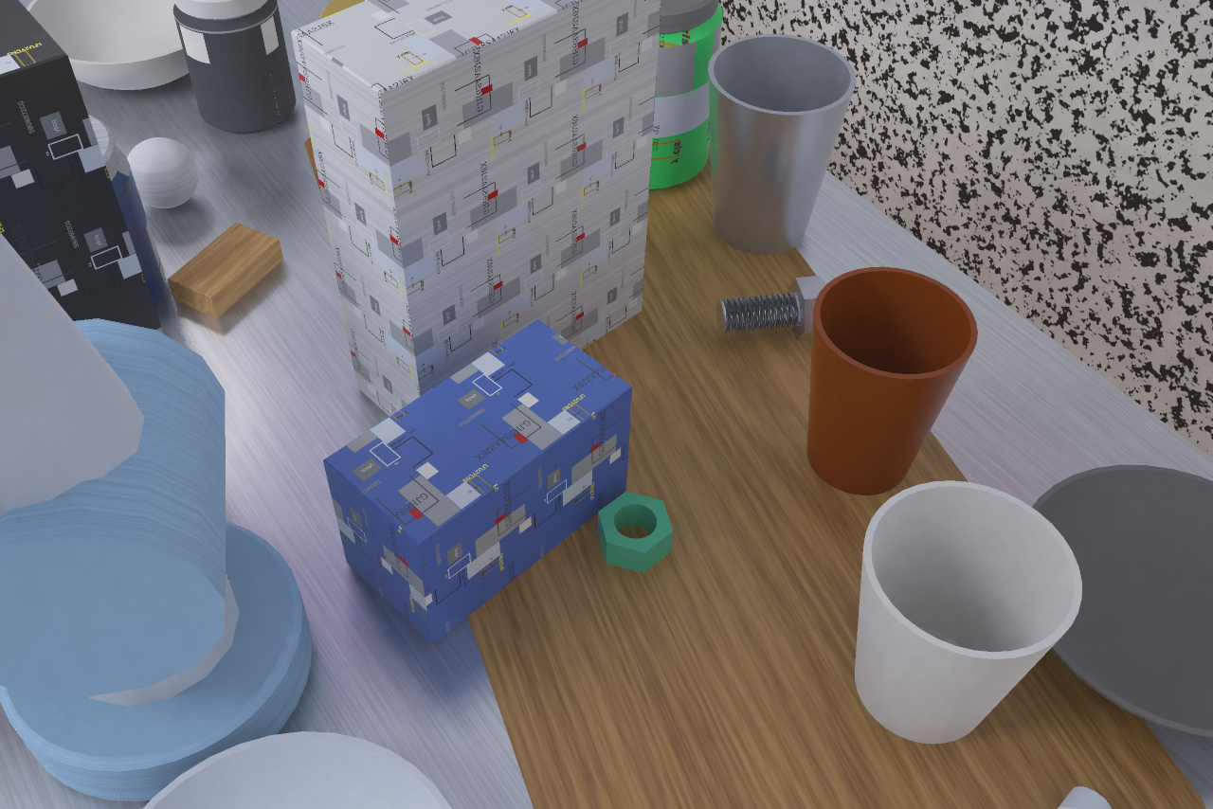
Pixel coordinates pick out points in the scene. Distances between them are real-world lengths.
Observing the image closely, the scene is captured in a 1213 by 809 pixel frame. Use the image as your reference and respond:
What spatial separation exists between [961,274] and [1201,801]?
1.089 ft

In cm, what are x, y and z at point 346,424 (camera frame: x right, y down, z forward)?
(-13.6, 1.1, 62.7)

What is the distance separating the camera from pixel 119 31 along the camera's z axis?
870 mm

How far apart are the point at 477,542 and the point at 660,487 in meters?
0.12

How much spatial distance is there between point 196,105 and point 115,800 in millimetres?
504

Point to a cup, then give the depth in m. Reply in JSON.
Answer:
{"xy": [769, 145], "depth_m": 0.658}

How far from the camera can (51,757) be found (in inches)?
18.34

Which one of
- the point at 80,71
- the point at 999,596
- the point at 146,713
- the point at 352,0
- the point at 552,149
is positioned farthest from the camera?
the point at 80,71

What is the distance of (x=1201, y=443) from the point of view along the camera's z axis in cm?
102.5

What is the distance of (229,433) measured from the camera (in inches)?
24.46

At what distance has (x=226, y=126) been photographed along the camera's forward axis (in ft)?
2.59

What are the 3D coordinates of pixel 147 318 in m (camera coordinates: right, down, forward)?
(-0.216, -0.040, 0.563)

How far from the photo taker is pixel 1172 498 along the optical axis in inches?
22.71

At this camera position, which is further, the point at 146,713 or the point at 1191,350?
the point at 1191,350

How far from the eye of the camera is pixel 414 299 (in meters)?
0.54

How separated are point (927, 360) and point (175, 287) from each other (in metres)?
0.41

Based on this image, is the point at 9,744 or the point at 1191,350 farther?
the point at 1191,350

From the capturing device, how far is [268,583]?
20.40 inches
